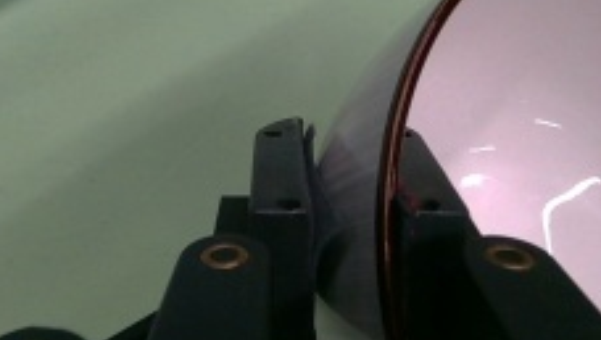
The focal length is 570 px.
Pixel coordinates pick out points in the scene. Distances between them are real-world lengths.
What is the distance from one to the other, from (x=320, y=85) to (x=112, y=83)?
6.6 cm

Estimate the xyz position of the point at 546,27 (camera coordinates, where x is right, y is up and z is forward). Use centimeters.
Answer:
(5.4, 3.1, 12.5)

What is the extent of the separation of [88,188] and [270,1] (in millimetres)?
86

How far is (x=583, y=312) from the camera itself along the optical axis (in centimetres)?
6.3

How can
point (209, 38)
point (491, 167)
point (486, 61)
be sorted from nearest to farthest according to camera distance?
point (486, 61), point (491, 167), point (209, 38)

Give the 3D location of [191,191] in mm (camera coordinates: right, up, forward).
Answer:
(-32, -6, 166)

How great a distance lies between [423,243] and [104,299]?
10.5cm

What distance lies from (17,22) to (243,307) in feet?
0.455

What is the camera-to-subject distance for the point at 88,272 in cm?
15.1

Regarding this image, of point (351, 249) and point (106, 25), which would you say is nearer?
point (351, 249)

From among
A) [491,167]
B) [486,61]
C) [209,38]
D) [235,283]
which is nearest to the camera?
[235,283]

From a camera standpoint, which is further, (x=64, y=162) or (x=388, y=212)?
(x=64, y=162)

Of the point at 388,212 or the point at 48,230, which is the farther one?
the point at 48,230

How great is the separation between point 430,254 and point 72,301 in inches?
4.28

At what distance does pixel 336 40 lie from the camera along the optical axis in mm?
195

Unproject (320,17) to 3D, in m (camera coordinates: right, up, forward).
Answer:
(0.007, 0.053, 0.195)

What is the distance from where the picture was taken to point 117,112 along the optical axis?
165 mm

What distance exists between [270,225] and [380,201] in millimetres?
15

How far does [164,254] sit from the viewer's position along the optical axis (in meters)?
0.159

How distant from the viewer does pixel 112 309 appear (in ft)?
0.496

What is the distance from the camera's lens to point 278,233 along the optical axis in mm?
78

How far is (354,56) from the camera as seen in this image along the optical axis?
0.195m

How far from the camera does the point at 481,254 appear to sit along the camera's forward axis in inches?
2.82
